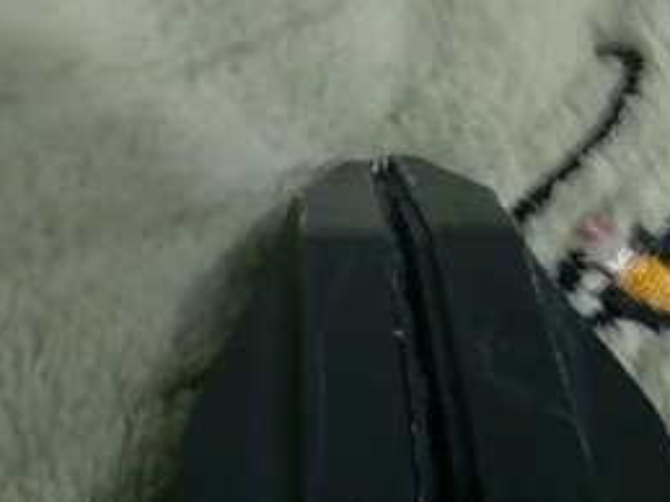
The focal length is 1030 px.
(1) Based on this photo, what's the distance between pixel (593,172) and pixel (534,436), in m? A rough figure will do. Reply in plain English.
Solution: In the real scene, pixel (593,172) and pixel (534,436) are separated by 0.05 metres, point to point.
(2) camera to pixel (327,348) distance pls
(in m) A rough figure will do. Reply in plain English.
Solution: From the lens, pixel (327,348) is about 0.07 metres away.
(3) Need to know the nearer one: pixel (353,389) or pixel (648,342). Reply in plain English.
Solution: Of pixel (353,389) and pixel (648,342), the shallower in depth is pixel (353,389).
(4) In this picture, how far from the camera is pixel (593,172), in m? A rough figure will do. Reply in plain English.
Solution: Judging by eye, pixel (593,172) is 0.11 metres from the camera.
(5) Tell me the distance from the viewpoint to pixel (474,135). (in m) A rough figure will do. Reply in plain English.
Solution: In camera coordinates, pixel (474,135) has a depth of 0.11 metres.
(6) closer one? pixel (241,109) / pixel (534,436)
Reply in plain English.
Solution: In this photo, of pixel (241,109) and pixel (534,436), the one closer to the camera is pixel (534,436).
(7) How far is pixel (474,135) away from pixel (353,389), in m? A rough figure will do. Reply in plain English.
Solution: Between pixel (474,135) and pixel (353,389), the distance is 0.04 metres.
